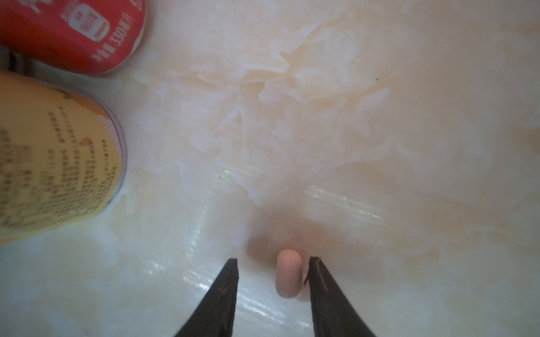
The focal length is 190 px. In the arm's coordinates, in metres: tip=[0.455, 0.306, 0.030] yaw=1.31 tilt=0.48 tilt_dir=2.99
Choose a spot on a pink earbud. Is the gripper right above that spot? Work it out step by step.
Pink earbud: pixel (288, 277)
Spot straight below the gripper: (273, 259)
Gap right in the image: about 0.009 m
Gap up in the image: about -0.005 m
Image right, in the arm's axes = (cos(yaw), sin(yaw)) = (cos(1.31), sin(1.31)) = (0.258, 0.966)
Image up, in the arm's axes = (-sin(yaw), cos(yaw)) = (-0.966, 0.258)
Move = gap right * image right + gap up * image up = 0.009 * (0.258, 0.966) + (-0.005) * (-0.966, 0.258) = (0.007, 0.007) m
New position = tip + move = (0.455, 0.306) + (0.007, 0.007) = (0.462, 0.313) m
Distance to move = sqrt(0.007^2 + 0.007^2) = 0.010 m
Lined up (within 0.02 m)? 0.010 < 0.02, so yes
